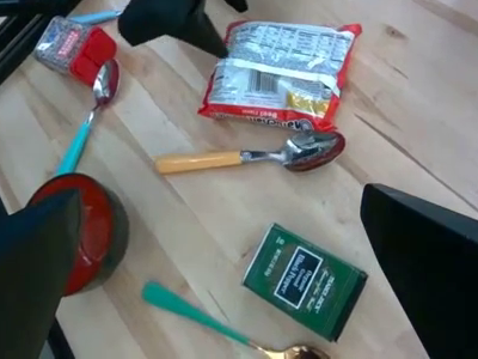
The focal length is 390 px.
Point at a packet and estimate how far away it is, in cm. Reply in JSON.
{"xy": [277, 79], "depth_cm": 35.6}
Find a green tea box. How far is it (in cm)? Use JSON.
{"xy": [299, 277], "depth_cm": 30.3}
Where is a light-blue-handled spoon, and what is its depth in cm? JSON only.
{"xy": [108, 77], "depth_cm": 47.0}
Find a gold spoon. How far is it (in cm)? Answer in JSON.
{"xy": [158, 297], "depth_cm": 37.1}
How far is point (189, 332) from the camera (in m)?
0.35
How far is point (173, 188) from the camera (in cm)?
40.5
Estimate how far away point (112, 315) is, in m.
0.39
